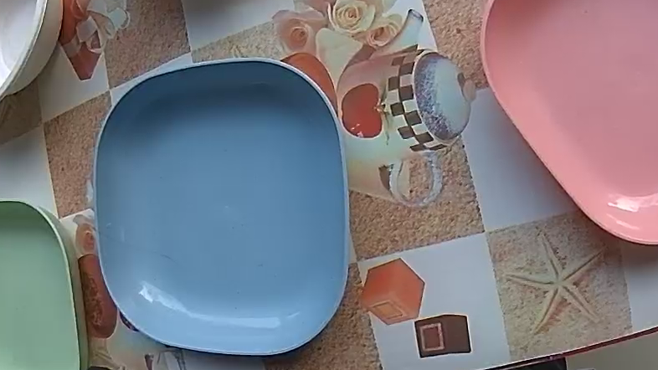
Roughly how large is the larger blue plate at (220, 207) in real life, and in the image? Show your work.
Physical span ≈ 12.6 cm
Edge pixels: (212, 61), (227, 354)
Span in pixels = sqrt((227 - 212)^2 + (354 - 61)^2) = 293 px
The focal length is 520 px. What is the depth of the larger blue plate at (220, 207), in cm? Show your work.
Distance from the camera = focal length * physical span / span in pixels = 520 * 12.6 / 293 = 22.4 cm
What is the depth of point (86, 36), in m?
0.23
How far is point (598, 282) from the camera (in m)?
0.18
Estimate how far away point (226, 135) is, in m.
0.22
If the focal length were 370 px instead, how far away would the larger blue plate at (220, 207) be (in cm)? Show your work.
Distance from the camera = focal length * physical span / span in pixels = 370 * 12.6 / 293 = 15.9 cm
